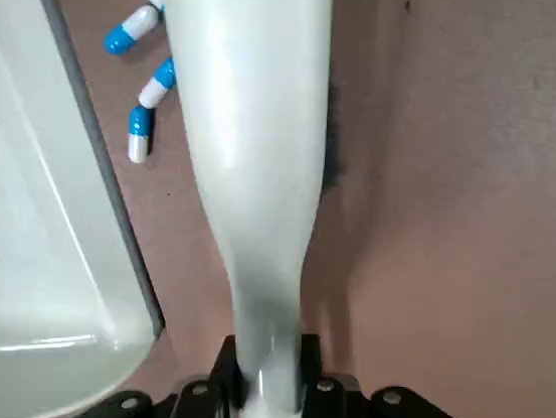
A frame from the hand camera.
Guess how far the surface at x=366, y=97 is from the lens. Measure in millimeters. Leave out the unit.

151

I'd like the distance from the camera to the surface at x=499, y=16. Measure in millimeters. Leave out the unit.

142

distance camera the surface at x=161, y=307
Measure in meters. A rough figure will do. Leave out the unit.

0.19

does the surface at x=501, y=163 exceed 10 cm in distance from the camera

yes

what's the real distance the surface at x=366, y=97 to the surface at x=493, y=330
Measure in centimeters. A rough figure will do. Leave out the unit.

15

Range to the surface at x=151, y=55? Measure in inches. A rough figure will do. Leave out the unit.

6

